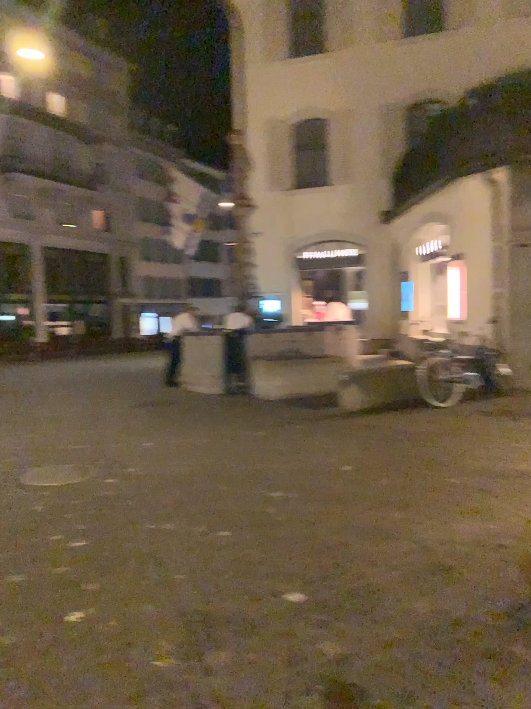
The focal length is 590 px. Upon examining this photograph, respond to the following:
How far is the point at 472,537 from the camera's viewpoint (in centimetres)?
366

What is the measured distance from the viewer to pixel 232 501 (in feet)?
15.2

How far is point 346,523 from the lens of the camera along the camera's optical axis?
402 cm

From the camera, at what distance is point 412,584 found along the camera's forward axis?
316 centimetres

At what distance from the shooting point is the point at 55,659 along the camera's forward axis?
2.67 m

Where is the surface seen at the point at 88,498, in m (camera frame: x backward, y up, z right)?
(-4.90, -1.26, -1.47)

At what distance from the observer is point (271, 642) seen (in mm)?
2732

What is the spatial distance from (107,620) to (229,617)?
0.62 meters

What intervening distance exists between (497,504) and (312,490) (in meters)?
1.38

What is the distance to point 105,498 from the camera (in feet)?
16.0

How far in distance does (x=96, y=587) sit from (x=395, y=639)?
169 cm

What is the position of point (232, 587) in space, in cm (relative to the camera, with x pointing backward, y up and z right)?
(-327, -134, -18)

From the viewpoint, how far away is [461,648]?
258 cm

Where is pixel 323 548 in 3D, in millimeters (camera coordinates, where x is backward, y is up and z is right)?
(-3670, -1257, 370)

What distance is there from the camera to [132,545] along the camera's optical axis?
3.92 metres
